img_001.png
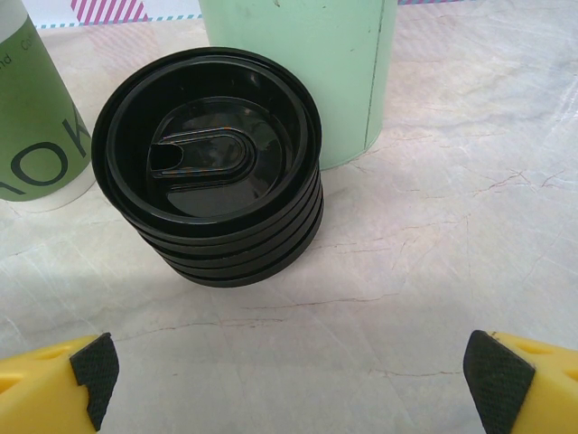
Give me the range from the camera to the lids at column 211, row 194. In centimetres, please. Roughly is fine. Approximately 15 centimetres.
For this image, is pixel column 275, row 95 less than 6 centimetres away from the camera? No.
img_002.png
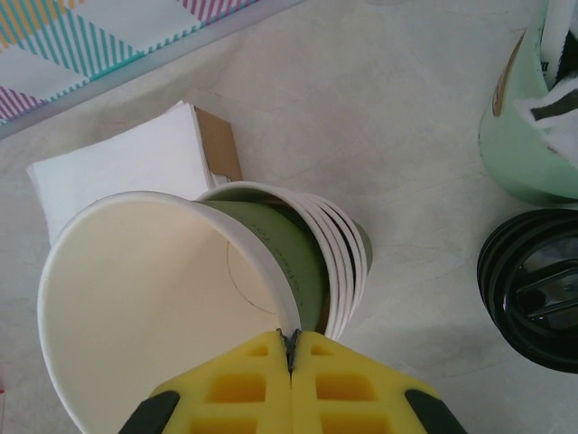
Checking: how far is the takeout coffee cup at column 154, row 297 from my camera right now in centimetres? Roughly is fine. Approximately 15 centimetres.
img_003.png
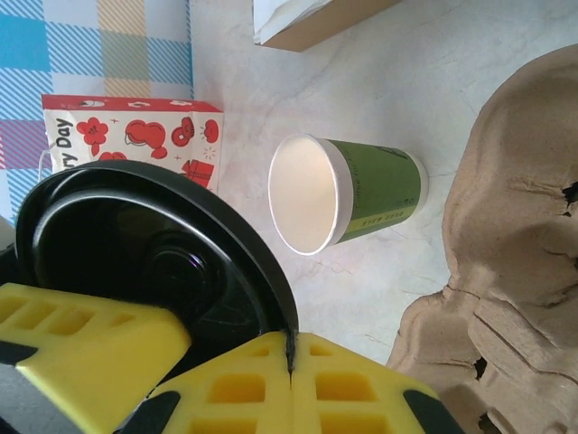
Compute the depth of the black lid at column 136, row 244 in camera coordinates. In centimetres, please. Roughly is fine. Approximately 12 centimetres.
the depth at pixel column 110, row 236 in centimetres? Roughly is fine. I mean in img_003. Approximately 11 centimetres.
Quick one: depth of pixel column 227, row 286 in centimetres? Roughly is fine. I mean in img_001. Approximately 17 centimetres.
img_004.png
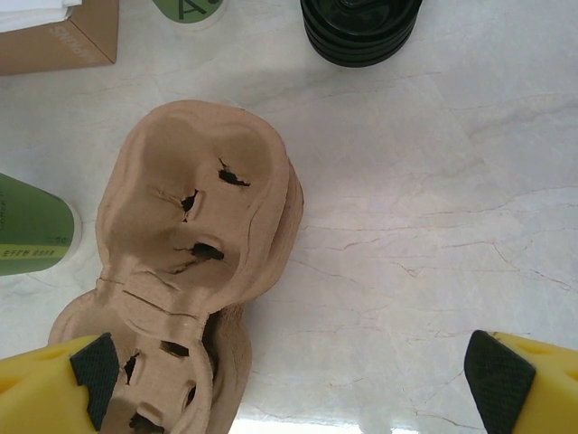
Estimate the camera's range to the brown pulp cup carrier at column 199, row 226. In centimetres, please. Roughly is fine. Approximately 22 centimetres.
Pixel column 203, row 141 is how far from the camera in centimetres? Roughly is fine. Approximately 20 centimetres.
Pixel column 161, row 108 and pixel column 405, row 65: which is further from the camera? Pixel column 405, row 65.
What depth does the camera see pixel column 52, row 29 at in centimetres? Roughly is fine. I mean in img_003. Approximately 64 centimetres.
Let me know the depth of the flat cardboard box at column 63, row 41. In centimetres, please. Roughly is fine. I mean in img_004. Approximately 29 centimetres.
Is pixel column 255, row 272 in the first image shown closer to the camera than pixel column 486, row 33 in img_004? Yes.
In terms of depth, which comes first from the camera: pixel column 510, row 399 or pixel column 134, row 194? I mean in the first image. Pixel column 510, row 399.
